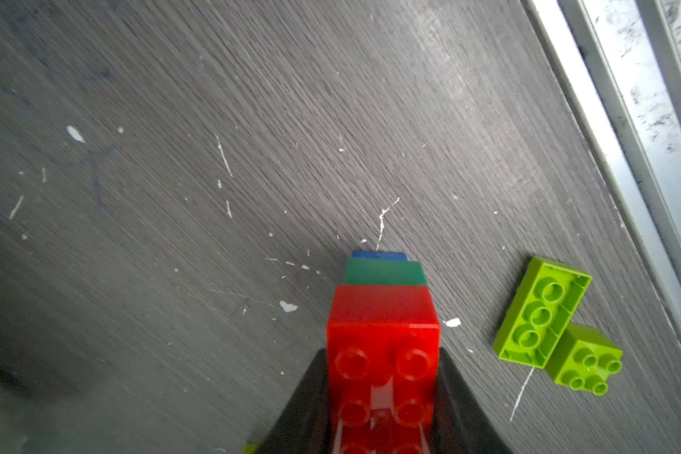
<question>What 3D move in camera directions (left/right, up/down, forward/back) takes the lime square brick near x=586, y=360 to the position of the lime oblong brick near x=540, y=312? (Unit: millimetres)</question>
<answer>left 24, up 25, forward 6</answer>
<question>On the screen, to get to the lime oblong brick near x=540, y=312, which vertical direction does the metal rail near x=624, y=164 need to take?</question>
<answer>down</answer>
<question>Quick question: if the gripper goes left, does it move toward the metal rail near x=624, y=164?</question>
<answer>no</answer>
